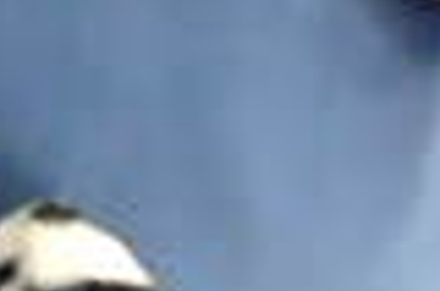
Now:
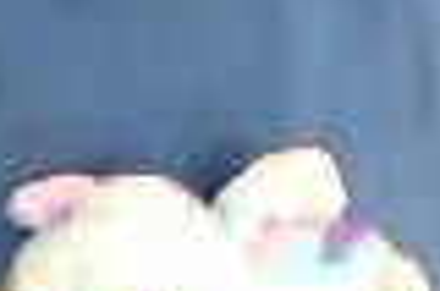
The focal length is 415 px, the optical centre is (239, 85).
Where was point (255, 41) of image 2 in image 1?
out of view
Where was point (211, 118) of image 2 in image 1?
out of view
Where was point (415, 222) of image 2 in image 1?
out of view
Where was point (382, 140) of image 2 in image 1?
out of view
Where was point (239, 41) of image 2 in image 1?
out of view
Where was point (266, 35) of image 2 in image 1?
out of view
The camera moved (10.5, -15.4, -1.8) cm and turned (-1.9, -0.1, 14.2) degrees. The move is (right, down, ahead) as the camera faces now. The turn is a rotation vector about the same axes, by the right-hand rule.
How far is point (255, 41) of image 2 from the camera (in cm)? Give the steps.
Same point in image 1: out of view, so can't triangulate
Depth: about 16.3 cm
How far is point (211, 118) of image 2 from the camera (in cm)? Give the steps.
Same point in image 1: out of view, so can't triangulate
Depth: about 15.6 cm
